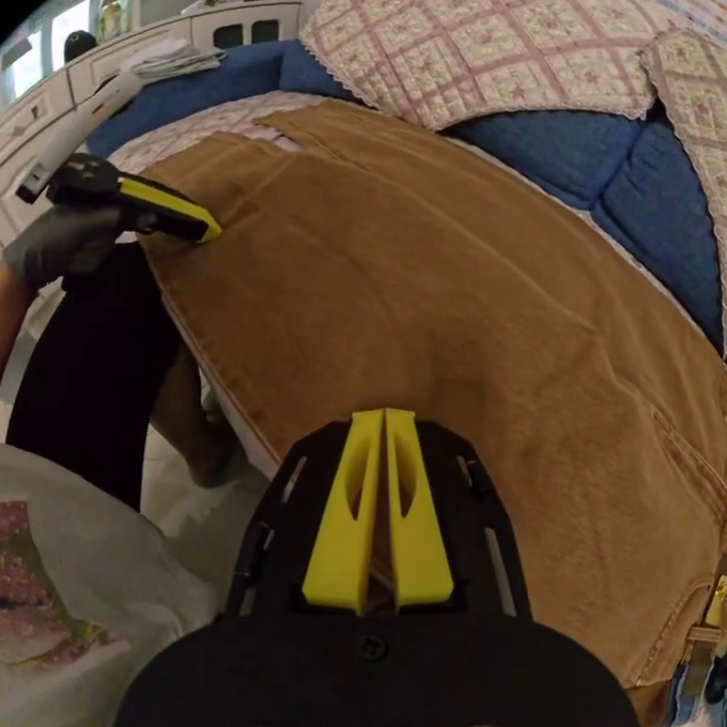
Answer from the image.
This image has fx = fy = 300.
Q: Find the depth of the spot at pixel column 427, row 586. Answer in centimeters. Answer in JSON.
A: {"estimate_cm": 5.2}
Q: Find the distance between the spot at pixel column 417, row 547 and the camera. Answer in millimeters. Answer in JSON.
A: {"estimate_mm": 61}
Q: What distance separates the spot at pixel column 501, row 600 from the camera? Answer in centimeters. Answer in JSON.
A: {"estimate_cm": 4.7}
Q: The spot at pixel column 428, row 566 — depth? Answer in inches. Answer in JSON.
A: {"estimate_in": 2.2}
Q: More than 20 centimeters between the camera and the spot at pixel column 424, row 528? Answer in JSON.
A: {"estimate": false}
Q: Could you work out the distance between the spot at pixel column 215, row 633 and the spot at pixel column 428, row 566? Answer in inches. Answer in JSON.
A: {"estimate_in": 1.9}
